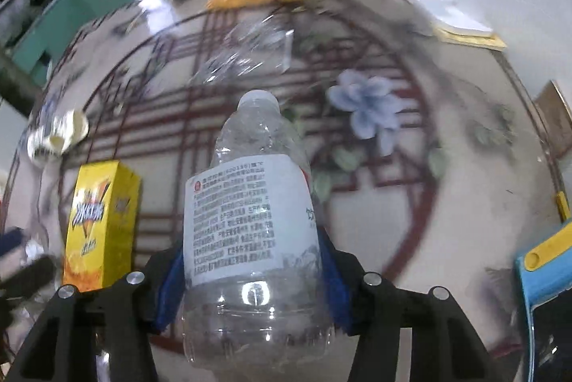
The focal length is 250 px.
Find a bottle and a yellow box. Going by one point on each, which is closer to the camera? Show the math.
Bottle: at (253, 300), depth ~ 7.7 cm
Yellow box: at (106, 191), depth ~ 17.7 cm
Depths: 7.7 < 17.7
Answer: bottle
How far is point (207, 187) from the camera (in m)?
0.105
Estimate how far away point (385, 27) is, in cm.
24.4
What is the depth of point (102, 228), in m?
0.164
